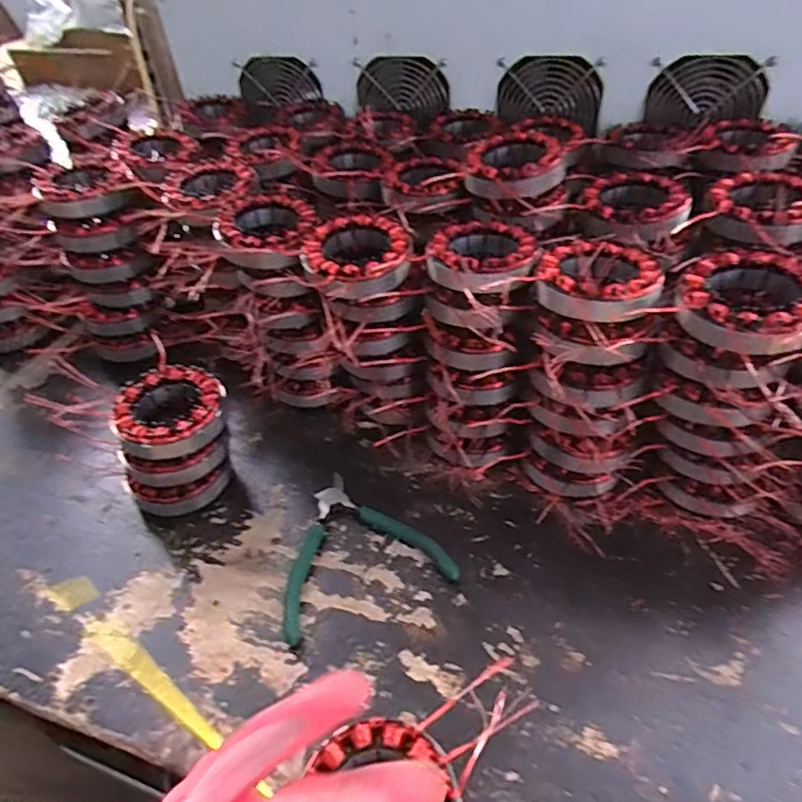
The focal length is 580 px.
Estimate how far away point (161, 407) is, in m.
0.466
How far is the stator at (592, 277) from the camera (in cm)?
42.0
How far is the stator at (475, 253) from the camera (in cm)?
45.3
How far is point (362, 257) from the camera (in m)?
0.454
